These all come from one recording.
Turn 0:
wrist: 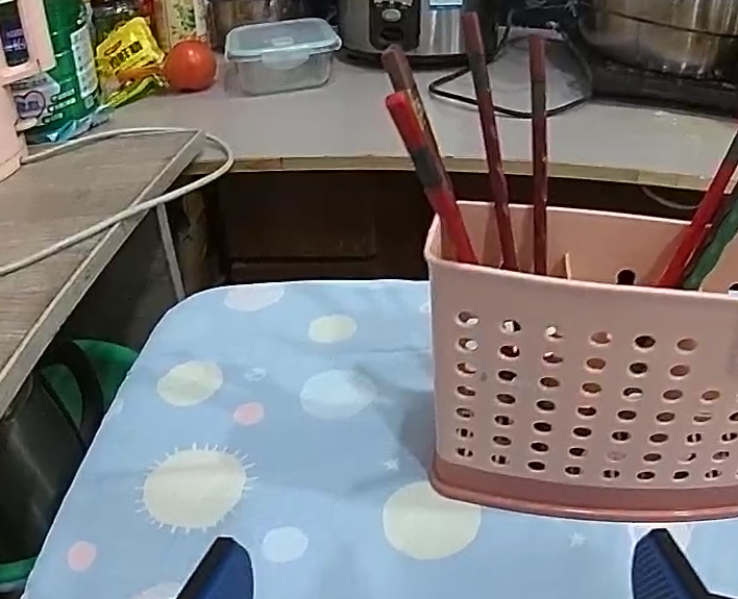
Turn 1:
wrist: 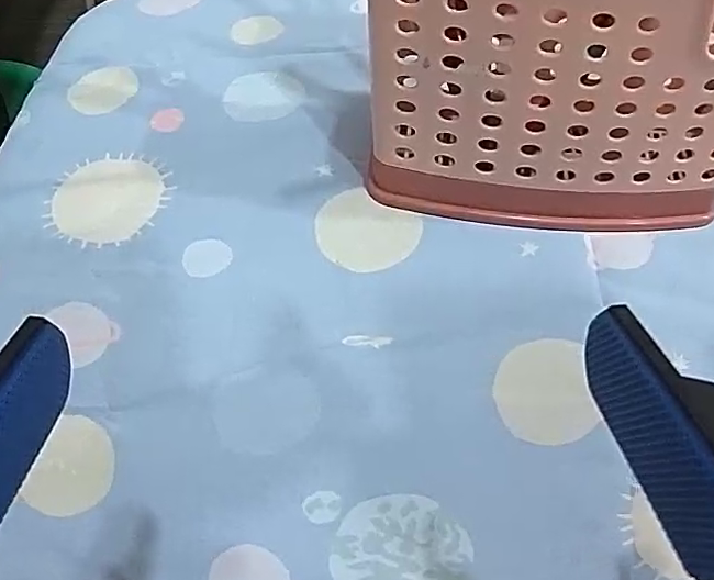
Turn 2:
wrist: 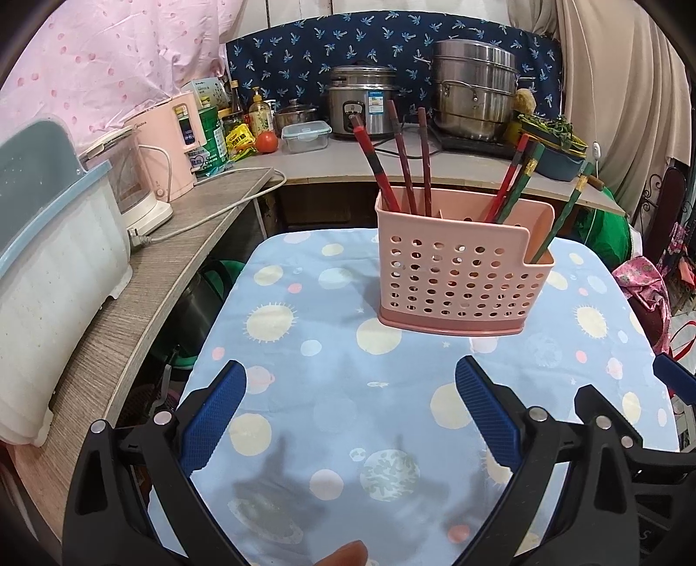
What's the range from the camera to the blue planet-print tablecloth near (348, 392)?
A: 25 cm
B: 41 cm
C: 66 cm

A

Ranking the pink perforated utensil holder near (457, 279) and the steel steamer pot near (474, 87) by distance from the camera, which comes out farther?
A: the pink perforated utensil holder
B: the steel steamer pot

B

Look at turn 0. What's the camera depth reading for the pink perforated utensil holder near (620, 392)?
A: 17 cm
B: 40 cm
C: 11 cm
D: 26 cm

D

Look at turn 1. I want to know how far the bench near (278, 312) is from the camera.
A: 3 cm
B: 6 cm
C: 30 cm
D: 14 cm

C

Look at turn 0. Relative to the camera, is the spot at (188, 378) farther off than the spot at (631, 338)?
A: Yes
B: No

A

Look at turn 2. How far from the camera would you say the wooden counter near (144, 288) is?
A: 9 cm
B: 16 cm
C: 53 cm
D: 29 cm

D

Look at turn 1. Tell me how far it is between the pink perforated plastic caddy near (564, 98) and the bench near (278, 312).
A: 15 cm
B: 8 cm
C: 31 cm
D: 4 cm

A

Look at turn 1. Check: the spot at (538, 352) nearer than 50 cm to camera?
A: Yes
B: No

A

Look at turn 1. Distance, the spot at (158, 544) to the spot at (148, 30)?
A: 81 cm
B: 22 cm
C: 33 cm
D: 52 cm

C

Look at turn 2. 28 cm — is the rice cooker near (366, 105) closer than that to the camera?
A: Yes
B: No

B

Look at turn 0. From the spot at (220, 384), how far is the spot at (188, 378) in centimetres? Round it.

3 cm

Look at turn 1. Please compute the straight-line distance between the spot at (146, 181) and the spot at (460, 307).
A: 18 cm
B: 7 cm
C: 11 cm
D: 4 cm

A

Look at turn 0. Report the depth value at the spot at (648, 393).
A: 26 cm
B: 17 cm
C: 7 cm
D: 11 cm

A

